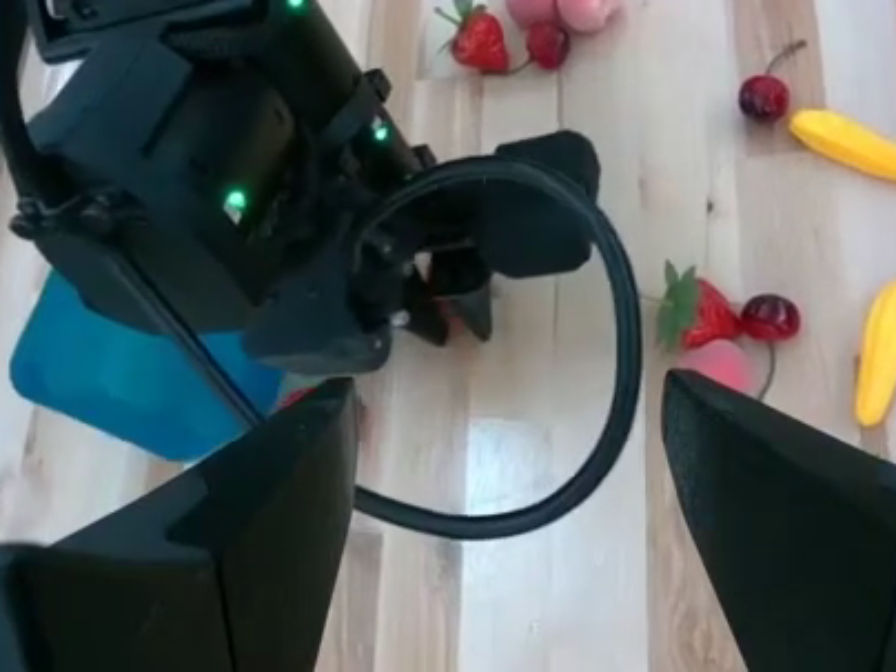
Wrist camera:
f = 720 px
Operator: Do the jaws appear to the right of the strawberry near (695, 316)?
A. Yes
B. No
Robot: B.
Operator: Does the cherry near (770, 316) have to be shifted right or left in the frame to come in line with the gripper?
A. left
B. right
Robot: A.
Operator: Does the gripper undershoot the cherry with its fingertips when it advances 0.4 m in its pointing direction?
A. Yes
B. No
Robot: B.
